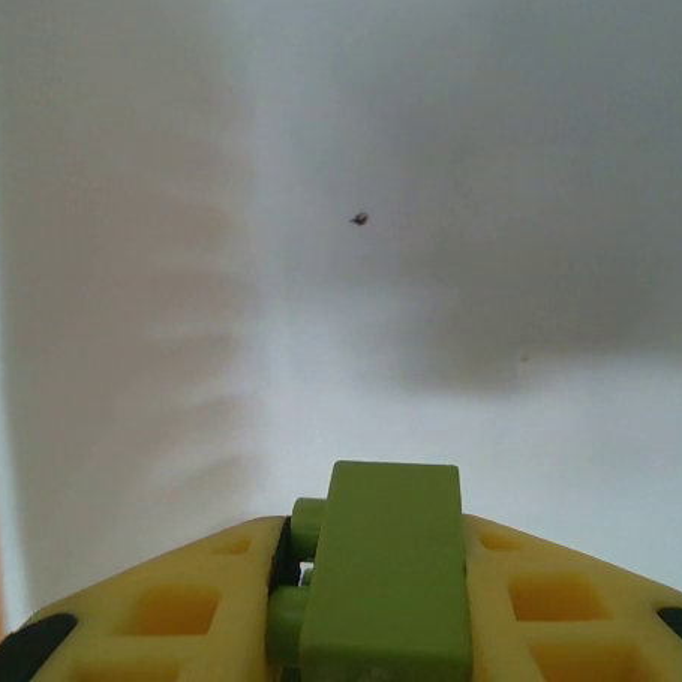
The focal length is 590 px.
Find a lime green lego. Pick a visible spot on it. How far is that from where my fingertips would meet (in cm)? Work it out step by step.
Where the fingertips would meet: at (364, 544), depth ≈ 9.3 cm
Lime green lego: at (387, 610), depth ≈ 6.6 cm
Forward = object depth - fingertip depth = 6.6 - 9.3 = -2.7 cm
Right of the fingertips ≈ 0.2 cm
Down from the fingertips ≈ -0.3 cm
Straight-line distance = √(forward² + right² + down²) = √((-2.7)² + 0.2² + (-0.3)²) = 2.7 cm
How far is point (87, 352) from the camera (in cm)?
10.6
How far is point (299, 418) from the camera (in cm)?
14.2
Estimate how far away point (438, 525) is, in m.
0.077
